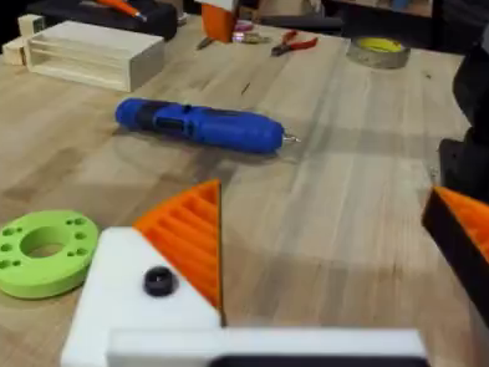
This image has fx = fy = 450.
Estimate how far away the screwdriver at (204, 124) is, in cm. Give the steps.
Physical size ≈ 22.7 cm
Opposite edges: (116, 110), (297, 140)
Size in pixels = √((297 - 116)² + (140 - 110)²) = 183 px
Depth = focal length × physical size / size in pixels = 450 × 22.7 / 183 = 55.8 cm
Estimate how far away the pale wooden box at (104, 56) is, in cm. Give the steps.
Physical size ≈ 21.4 cm
Opposite edges: (25, 43), (162, 67)
Size in pixels = √((162 - 25)² + (67 - 43)²) = 139 px
Depth = focal length × physical size / size in pixels = 450 × 21.4 / 139 = 69.3 cm
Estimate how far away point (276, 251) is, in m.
0.401
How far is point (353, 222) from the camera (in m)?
0.440
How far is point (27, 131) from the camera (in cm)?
55.7
